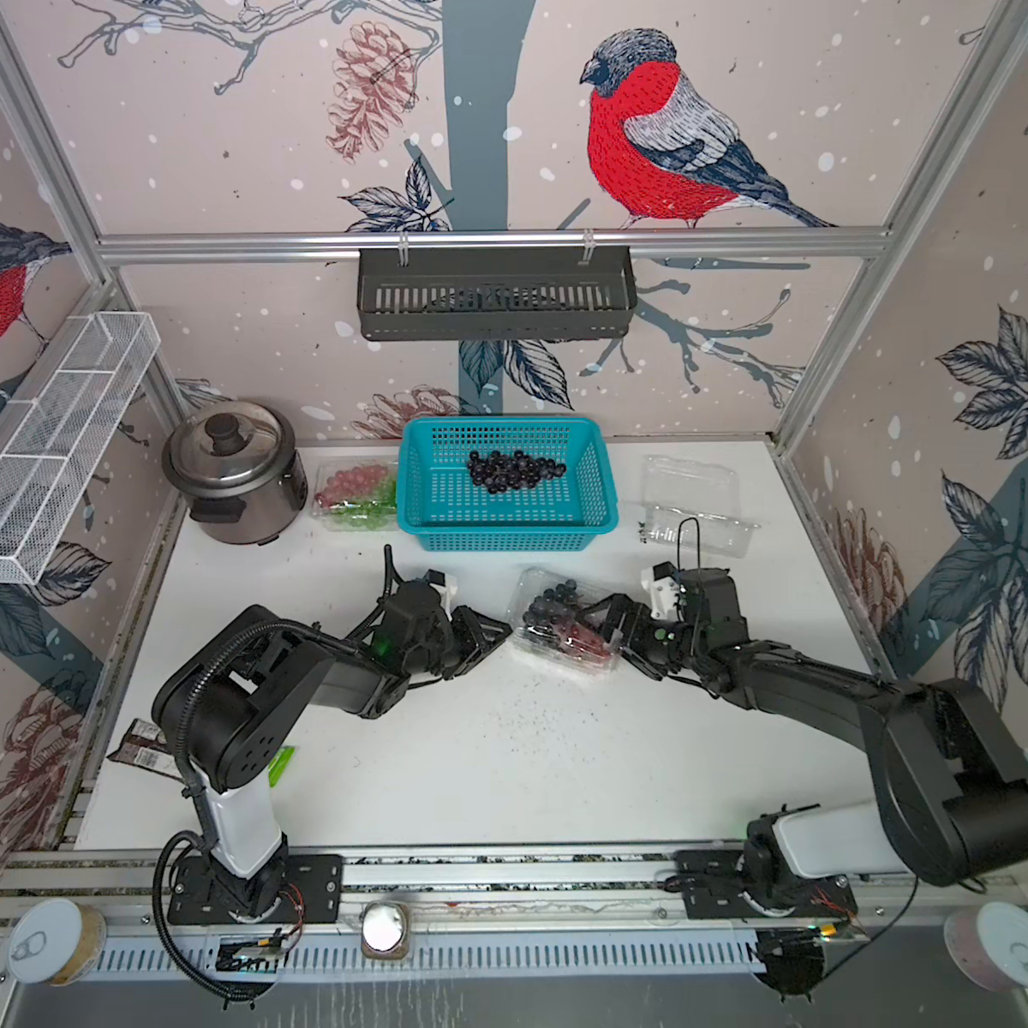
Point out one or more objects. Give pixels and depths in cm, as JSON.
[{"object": "dark purple grape bunch", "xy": [497, 471], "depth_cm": 114.6}]
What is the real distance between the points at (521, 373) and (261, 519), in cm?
54.3
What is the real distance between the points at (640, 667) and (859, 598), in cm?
48.1
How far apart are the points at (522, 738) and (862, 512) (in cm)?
67.1
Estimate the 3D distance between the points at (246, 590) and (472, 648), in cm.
43.1
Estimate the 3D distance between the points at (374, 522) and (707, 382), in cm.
68.1
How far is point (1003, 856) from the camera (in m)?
0.432
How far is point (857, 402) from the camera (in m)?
1.050
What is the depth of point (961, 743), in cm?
48.8
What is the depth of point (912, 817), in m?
0.448
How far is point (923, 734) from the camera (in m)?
0.458
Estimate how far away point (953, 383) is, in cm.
81.0
